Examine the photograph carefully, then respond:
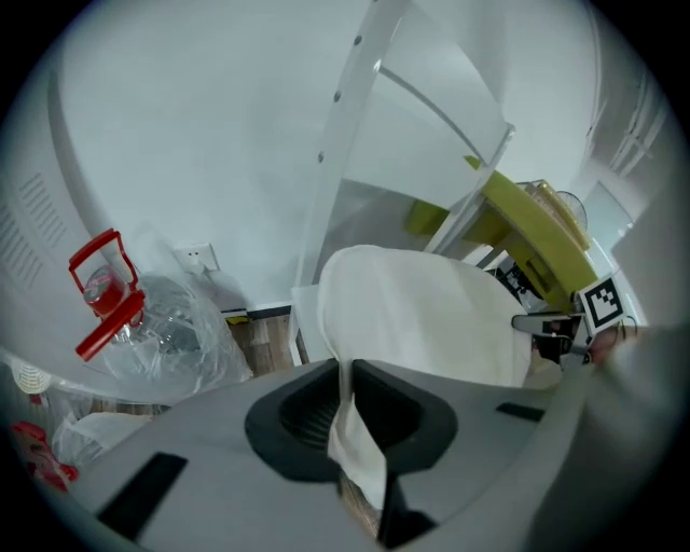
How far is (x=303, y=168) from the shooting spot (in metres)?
0.28

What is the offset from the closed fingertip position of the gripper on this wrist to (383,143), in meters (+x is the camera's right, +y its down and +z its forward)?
(0.038, -0.212, 0.048)

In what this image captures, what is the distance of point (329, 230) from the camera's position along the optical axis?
426mm

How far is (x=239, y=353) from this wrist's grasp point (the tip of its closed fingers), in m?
0.56

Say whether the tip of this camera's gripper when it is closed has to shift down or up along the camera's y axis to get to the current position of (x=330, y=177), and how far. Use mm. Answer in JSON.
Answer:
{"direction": "up", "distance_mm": 168}

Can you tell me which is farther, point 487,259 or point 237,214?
point 487,259

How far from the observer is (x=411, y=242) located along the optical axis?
1.971ft

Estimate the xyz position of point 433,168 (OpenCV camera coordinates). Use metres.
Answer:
(0.140, -0.171, 0.208)

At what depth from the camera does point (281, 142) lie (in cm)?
22.8

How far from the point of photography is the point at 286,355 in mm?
621

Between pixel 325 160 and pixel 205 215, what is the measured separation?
30.0 centimetres

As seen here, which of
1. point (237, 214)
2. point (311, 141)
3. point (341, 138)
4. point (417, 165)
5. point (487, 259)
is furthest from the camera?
point (487, 259)

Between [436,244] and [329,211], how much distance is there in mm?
324

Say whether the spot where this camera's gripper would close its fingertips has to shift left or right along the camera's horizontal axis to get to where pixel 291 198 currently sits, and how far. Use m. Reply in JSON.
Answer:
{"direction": "left", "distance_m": 0.122}

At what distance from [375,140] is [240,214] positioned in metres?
0.30

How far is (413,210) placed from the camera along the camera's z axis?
1.530 ft

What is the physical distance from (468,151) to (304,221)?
369 mm

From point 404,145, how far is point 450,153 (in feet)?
0.32

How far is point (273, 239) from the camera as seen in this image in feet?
1.28

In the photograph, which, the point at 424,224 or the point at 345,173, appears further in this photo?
the point at 424,224

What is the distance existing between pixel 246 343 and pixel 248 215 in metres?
0.53

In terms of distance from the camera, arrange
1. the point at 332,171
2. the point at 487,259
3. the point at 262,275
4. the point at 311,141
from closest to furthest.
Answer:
the point at 332,171 < the point at 311,141 < the point at 262,275 < the point at 487,259

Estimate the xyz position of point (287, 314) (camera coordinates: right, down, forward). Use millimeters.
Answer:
(-256, 164, 699)

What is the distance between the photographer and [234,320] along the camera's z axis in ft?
1.89

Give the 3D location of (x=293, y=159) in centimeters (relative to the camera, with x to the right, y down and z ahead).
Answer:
(-9.5, -22.4, 25.9)

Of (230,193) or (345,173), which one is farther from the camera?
(230,193)

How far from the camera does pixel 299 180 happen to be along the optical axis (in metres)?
0.30
